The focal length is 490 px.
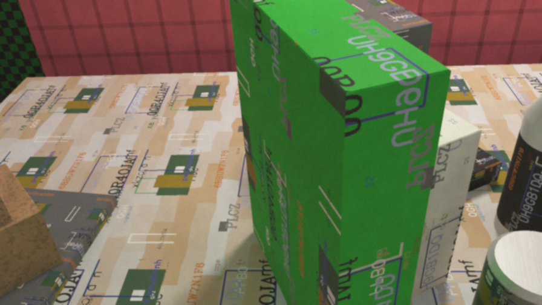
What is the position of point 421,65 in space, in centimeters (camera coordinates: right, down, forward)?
(7.2, -4.2, 23.3)

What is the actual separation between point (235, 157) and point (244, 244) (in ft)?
0.522

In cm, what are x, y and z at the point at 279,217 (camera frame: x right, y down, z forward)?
(0.7, 5.3, 39.8)

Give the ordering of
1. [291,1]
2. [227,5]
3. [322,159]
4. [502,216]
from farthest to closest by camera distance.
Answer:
[227,5] > [502,216] > [291,1] > [322,159]

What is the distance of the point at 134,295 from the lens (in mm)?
470

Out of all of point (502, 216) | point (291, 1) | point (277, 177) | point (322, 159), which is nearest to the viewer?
point (322, 159)

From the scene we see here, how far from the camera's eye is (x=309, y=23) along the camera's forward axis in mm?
285

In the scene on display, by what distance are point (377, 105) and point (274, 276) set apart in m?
0.296

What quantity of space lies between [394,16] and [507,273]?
0.889 ft

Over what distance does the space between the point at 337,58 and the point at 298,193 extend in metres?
0.112

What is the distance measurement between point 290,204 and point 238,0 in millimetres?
154

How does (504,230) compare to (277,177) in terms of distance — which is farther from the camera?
(504,230)

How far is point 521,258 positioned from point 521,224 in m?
0.168

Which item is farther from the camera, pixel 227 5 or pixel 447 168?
pixel 227 5

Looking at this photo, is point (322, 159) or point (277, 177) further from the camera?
point (277, 177)

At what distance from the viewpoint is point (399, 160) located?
0.250m

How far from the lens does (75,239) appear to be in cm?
51.7

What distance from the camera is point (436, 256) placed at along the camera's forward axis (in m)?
0.431

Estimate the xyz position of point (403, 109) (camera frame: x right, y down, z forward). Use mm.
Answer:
(63, -20, 232)

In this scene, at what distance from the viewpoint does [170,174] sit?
0.623 meters

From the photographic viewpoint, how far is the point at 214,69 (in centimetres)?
93.9

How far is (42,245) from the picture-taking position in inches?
18.37

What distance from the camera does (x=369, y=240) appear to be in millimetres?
277
